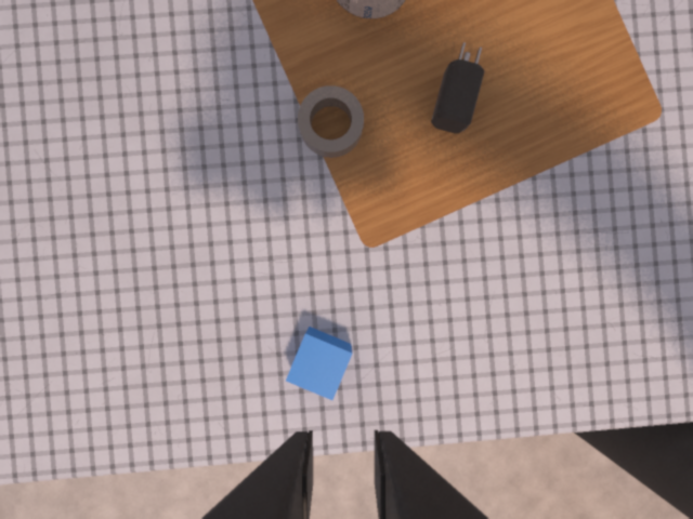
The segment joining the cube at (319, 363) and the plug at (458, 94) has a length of 22.0 cm.
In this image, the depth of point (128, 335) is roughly 35.9 cm.
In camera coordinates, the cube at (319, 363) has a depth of 32.4 cm.
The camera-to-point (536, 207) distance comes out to 36.3 cm.
